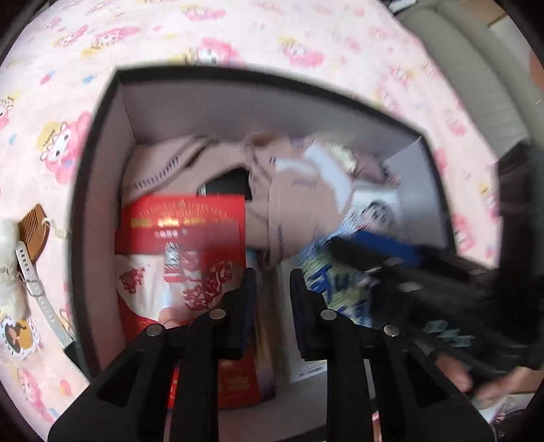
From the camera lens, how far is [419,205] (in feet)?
0.637

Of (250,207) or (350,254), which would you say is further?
(250,207)

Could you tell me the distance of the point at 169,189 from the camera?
0.430 ft

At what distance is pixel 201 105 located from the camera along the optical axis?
0.120 meters

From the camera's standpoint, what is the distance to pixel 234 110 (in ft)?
0.429

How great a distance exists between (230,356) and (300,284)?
0.050 meters

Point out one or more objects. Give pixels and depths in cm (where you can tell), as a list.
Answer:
- white strap (37, 282)
- pink cartoon bedsheet (272, 34)
- dark-rimmed box (98, 163): 8.6 cm
- tan cloth bag (289, 210): 14.9 cm
- red packet (183, 231): 12.2 cm
- beige cushion (459, 68)

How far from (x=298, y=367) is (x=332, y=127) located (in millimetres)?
201

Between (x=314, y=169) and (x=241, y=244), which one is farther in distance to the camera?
(x=314, y=169)

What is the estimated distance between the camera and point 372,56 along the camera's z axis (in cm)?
33.2

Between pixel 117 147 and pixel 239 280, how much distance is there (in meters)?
0.123

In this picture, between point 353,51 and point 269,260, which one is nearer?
point 269,260

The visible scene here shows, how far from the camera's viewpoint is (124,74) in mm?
77

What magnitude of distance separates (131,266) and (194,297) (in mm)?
48

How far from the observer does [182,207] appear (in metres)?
0.125

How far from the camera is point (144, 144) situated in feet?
0.459

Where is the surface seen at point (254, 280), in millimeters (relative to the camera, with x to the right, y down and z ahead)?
(-9, 32, 111)

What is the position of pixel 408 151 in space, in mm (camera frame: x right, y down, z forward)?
(163, -83, 198)
